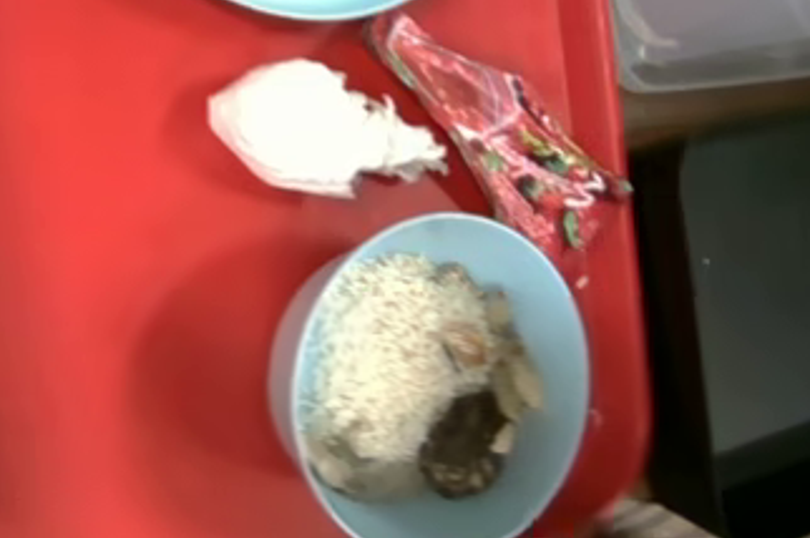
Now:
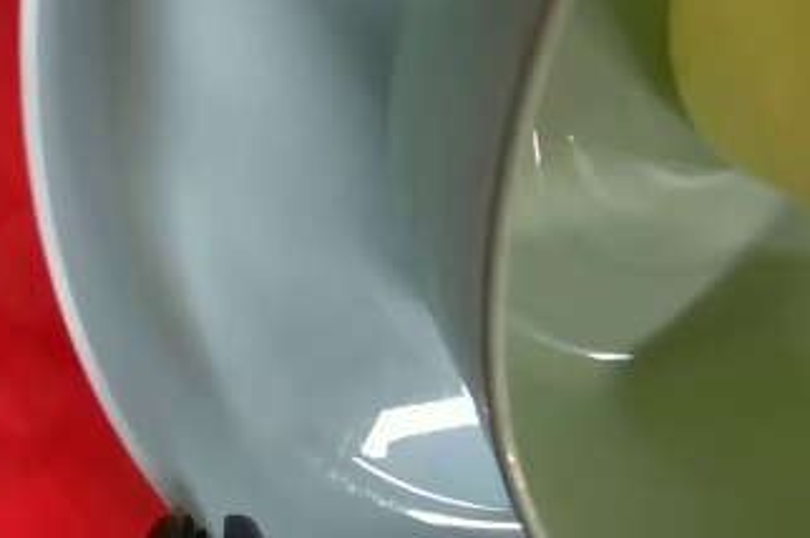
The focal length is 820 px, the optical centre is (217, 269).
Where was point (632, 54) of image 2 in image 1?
out of view
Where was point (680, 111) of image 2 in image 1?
out of view
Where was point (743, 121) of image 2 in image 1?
out of view
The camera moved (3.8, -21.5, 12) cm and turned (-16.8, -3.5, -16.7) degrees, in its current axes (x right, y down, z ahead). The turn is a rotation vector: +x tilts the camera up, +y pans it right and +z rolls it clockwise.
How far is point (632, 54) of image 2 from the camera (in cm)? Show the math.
Same point in image 1: out of view, so can't triangulate
Estimated depth ≈ 11.3 cm
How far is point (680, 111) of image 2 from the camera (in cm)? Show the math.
Same point in image 1: out of view, so can't triangulate
Estimated depth ≈ 11.8 cm
